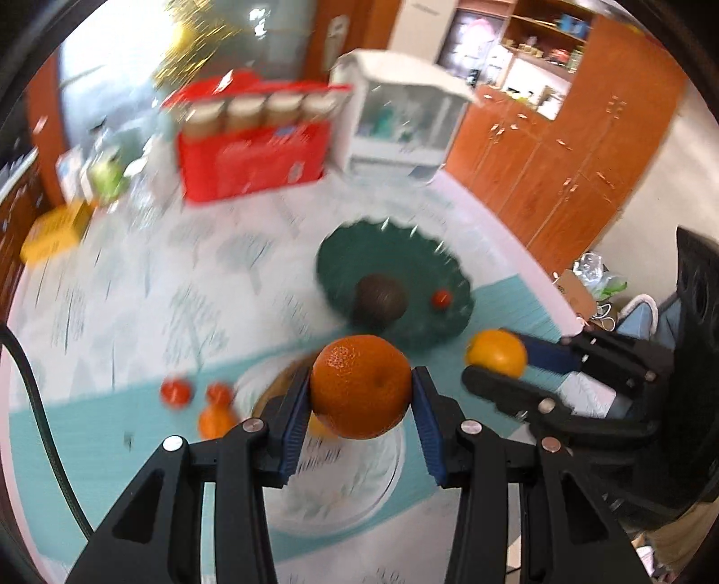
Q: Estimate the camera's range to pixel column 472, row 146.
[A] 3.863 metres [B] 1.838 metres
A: B
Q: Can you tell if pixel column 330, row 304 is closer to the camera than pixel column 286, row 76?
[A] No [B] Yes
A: B
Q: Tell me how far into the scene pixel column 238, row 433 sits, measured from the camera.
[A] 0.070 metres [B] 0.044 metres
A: A
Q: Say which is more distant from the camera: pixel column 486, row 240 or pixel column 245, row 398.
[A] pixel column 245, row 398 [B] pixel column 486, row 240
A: B
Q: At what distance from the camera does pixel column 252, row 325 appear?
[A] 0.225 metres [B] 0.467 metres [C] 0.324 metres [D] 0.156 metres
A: C
